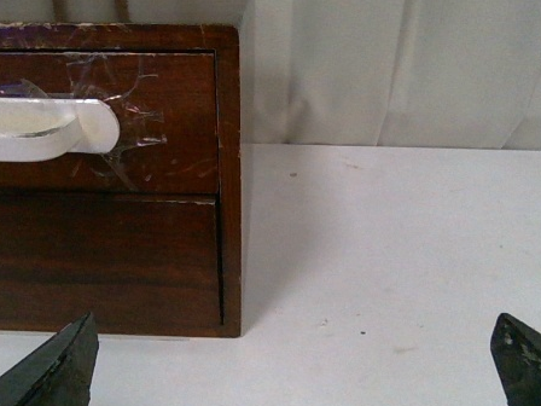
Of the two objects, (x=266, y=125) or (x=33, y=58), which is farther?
(x=266, y=125)

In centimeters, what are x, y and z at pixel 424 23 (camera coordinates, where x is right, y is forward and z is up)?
(17.4, 55.7, 20.3)

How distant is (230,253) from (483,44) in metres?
0.438

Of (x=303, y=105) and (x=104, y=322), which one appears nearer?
(x=104, y=322)

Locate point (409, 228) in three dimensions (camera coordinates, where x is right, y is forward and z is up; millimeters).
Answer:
(139, 488, -26)

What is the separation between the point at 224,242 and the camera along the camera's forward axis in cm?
29.6

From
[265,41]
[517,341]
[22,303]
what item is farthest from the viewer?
[265,41]

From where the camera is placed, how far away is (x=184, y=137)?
0.260 metres

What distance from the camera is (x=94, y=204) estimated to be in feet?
0.910

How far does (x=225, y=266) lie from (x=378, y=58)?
38.0cm

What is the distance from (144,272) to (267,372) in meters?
0.106

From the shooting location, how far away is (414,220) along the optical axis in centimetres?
50.1

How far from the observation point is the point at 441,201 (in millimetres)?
535

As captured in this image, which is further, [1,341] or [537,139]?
[537,139]

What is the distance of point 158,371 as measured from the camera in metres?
0.315

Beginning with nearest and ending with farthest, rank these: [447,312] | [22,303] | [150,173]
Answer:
[150,173]
[22,303]
[447,312]

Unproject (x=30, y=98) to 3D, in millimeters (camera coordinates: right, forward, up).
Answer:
(-126, 247, 55)

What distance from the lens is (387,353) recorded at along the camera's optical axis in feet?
1.121

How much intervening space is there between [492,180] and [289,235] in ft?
0.889

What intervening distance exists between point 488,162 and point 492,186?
0.065 m

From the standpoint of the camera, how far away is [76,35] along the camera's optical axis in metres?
0.234

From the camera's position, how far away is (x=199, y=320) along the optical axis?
32.9 centimetres

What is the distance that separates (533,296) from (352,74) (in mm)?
323
